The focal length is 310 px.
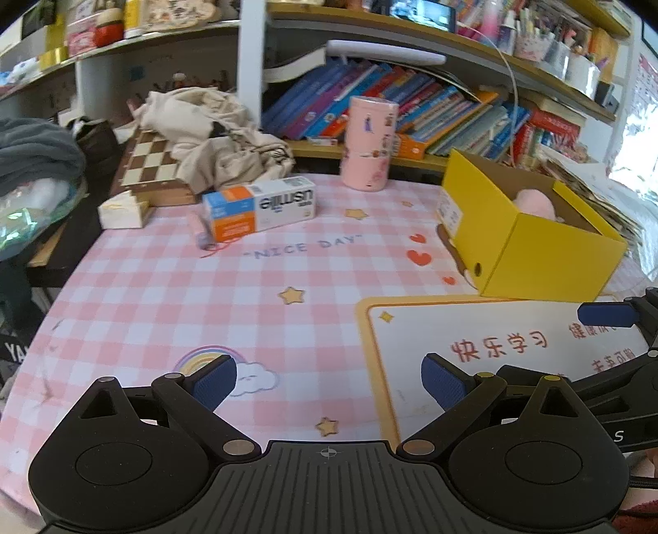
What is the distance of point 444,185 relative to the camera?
1.496 ft

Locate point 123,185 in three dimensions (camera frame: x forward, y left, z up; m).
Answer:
(0.386, 0.324, 0.155)

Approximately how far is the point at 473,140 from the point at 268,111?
47.2cm

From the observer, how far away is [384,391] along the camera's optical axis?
0.790ft

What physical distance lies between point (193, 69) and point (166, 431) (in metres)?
0.89

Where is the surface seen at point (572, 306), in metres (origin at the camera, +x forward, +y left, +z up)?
(0.347, -0.356, -0.033)

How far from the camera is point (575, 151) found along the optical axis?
0.60 metres

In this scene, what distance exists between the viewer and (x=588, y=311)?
0.587 ft

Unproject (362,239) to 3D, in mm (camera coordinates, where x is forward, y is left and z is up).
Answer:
(407, -44, 60)

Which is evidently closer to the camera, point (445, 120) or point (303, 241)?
point (303, 241)

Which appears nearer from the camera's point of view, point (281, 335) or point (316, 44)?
point (281, 335)

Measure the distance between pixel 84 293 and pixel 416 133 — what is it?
2.239 feet

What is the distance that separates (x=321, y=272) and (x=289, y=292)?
0.05m

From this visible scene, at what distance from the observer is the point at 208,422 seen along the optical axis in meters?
0.07

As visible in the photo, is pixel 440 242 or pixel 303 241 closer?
pixel 303 241

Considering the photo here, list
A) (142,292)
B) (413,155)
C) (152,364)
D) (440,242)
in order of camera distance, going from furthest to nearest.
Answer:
(413,155)
(440,242)
(142,292)
(152,364)

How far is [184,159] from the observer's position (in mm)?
395

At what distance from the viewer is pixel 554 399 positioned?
0.07 meters

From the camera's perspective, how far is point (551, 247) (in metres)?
0.29

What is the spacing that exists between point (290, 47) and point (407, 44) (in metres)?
0.29

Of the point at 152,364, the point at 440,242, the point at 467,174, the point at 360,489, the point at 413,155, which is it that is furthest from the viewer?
the point at 413,155

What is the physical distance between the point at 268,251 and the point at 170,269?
121mm

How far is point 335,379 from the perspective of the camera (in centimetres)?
24.6
